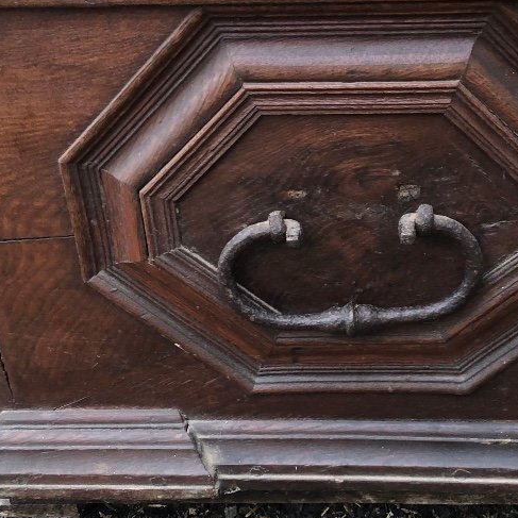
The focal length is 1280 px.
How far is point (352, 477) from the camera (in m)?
0.89
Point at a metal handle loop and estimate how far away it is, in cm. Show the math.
Pixel: (351, 310)
Edge pixels: (220, 282), (481, 269)
Size in pixels = sqrt((481 - 220)^2 + (282 - 269)^2) = 261 px
Actual size: about 16.8 cm
Depth = focal length * actual size / size in pixels = 1280 * 16.8 / 261 = 82.4 cm
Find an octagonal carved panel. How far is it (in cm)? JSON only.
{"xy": [358, 194], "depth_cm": 81.7}
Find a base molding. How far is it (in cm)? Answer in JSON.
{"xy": [340, 461], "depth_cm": 89.1}
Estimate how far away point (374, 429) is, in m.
0.89
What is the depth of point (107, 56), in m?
0.78
